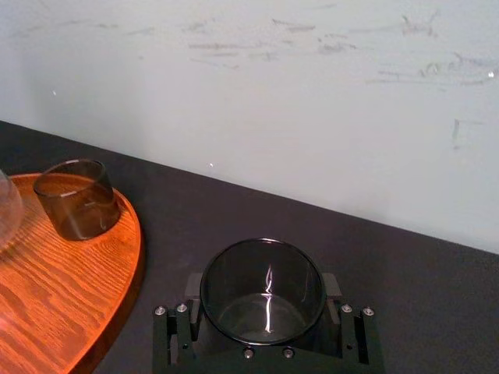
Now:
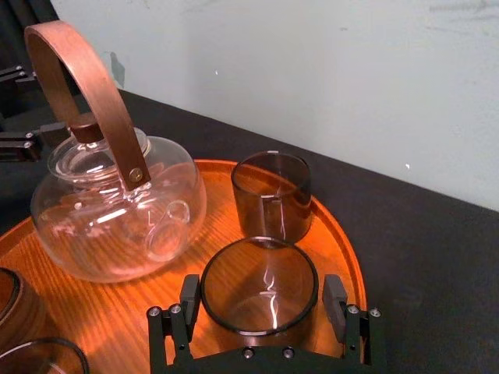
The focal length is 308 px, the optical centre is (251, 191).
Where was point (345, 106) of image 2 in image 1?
[158, 119]
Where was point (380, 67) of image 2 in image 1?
[172, 88]
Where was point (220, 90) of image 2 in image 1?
[61, 109]
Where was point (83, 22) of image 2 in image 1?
out of view
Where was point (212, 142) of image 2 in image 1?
[53, 157]
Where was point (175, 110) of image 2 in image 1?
[21, 129]
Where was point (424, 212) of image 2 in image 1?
[215, 198]
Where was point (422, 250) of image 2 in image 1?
[203, 226]
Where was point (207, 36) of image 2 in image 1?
[37, 58]
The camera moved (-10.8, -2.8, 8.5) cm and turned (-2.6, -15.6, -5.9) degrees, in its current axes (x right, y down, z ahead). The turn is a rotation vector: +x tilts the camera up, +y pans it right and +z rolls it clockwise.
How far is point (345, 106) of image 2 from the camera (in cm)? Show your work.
Same point in image 1: (158, 119)
Lens distortion: small
Without the rotation = (158, 119) rotated by (2.6, 15.6, 5.9) degrees = (252, 103)
Parallax in x = 252 - 345 = -93 px
Pixels from centre = 252 - 251 = 1 px
Depth = (focal length * move right - pixels from centre * move ahead) / parallax = (308 * (-10.8) - 1 * 8.5) / (-93) = (-3326.4 - 8.5) / (-93) = -3334.9 / (-93) = 35.9 cm
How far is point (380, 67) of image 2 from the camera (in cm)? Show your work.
Same point in image 1: (172, 88)
Lens distortion: small
Without the rotation = (172, 88) rotated by (2.6, 15.6, 5.9) degrees = (268, 72)
Parallax in x = 268 - 380 = -112 px
Pixels from centre = 268 - 251 = 17 px
Depth = (focal length * move right - pixels from centre * move ahead) / parallax = (308 * (-10.8) - 17 * 8.5) / (-112) = (-3326.4 - 144.5) / (-112) = -3470.9 / (-112) = 31.0 cm
